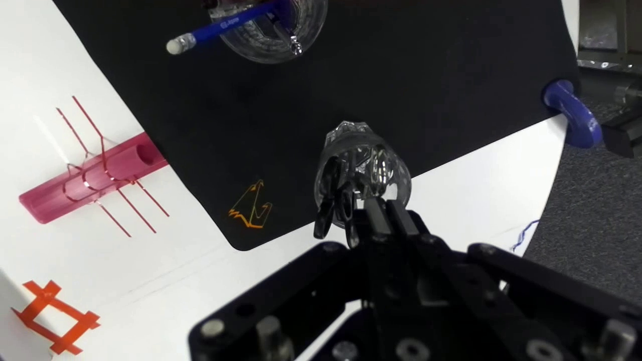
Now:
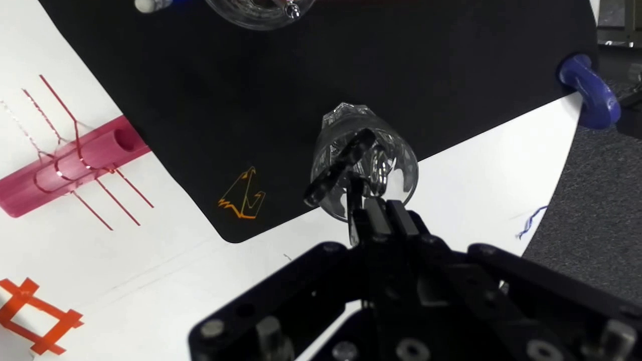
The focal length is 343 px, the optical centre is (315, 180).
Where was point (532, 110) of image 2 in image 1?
[521, 130]
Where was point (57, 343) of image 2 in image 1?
[74, 343]
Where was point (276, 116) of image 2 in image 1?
[282, 134]
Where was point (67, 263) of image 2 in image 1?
[88, 267]
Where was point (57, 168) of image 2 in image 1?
[84, 179]
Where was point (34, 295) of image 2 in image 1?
[56, 296]
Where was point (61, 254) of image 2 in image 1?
[82, 259]
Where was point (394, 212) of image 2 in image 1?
on the gripper
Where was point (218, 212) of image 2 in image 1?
[228, 221]
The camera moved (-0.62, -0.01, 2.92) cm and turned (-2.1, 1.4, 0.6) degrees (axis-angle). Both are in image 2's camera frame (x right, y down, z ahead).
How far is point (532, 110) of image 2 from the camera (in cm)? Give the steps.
Match in image 1: (521, 130)
Lens distortion: small
Without the rotation = (521, 130) rotated by (2.1, -1.4, -0.6) degrees = (510, 116)
Parallax in x = 510 - 532 = -22 px
Pixels from centre = 510 - 315 = 195 px
Depth = (focal length * move right - pixels from centre * move ahead) / parallax = (343 * (-0.62) - 195 * 2.92) / (-22) = (-212.66 - 569.4) / (-22) = -782.06 / (-22) = 35.5 cm
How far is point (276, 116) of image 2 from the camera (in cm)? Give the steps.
Match in image 1: (282, 134)
Lens distortion: small
Without the rotation = (282, 134) rotated by (2.1, -1.4, -0.6) degrees = (273, 121)
Parallax in y = 121 - 116 = 5 px, too small to triangulate
Depth ≈ 34.8 cm
